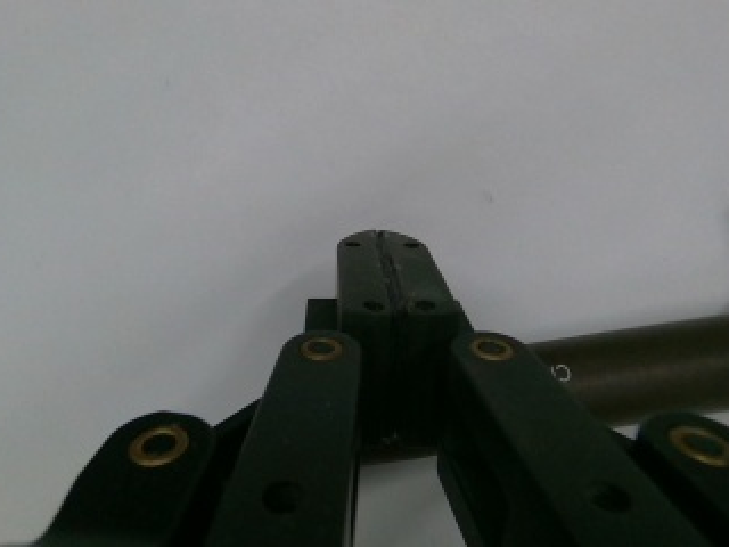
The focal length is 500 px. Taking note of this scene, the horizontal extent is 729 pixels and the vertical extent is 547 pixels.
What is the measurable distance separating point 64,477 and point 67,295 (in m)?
0.046

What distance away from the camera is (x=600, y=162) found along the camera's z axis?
0.130m

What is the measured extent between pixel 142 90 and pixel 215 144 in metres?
0.035

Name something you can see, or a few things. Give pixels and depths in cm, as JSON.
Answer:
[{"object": "comb handle", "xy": [682, 365], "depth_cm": 9.0}]

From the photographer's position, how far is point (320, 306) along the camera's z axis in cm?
9.4

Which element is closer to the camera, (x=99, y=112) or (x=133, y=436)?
(x=133, y=436)

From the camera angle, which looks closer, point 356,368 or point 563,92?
point 356,368

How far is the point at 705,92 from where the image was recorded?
0.443 ft

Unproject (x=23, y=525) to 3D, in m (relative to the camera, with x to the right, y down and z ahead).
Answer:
(-0.077, 0.057, 0.107)

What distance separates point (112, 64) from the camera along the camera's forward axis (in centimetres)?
15.6

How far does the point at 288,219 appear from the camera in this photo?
131mm

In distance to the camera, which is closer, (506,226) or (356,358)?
(356,358)

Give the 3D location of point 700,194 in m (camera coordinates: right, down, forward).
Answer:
(0.083, -0.019, 0.125)

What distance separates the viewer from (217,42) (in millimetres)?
156

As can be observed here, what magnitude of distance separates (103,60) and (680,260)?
17.7 cm

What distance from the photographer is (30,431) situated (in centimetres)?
11.5

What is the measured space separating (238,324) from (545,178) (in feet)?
0.284

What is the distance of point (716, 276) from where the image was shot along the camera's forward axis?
0.117m
